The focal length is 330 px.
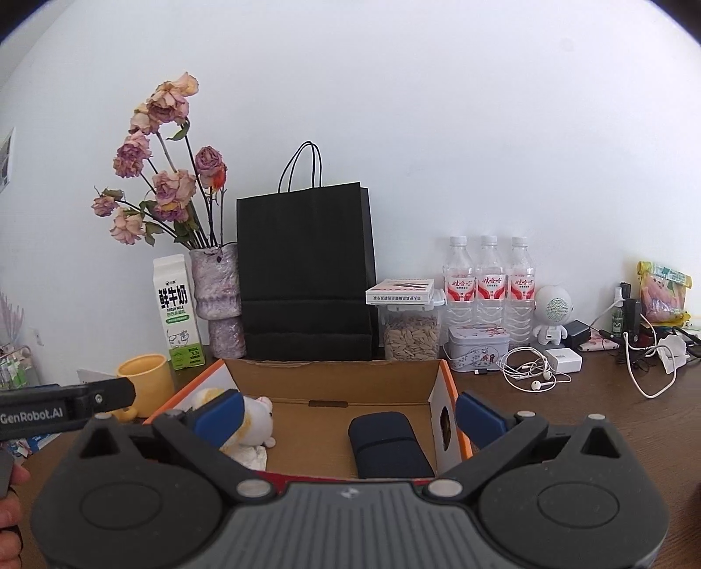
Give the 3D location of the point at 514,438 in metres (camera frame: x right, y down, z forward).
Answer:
(0.042, 0.032, 0.073)

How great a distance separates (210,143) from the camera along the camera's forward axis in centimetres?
65.6

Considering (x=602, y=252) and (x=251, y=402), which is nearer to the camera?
(x=251, y=402)

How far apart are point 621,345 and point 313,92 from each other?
2.848 ft

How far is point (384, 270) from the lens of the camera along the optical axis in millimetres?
663

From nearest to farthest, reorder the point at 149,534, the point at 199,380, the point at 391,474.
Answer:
the point at 149,534 < the point at 391,474 < the point at 199,380

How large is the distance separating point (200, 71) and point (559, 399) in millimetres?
1065

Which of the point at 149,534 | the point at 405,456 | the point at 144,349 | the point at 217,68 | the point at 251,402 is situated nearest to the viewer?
the point at 149,534

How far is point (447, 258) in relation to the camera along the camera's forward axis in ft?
2.026

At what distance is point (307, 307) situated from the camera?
1.956ft

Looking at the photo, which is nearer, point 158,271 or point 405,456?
point 405,456

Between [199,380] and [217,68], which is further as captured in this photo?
[217,68]

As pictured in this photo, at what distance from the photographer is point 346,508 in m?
0.050

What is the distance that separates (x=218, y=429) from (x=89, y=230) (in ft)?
3.721

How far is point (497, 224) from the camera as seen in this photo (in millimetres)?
591

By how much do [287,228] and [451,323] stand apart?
13.89 inches

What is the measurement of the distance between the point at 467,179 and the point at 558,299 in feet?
0.978

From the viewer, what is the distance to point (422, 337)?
0.560 m

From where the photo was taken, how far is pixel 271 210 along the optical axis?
22.51 inches

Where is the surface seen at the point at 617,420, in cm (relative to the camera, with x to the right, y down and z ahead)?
(36.8, 14.5, 32.2)

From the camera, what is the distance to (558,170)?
1.744 feet

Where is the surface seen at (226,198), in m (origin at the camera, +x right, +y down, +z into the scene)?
(-0.289, -0.272, 0.684)

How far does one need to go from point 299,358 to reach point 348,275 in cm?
18.9
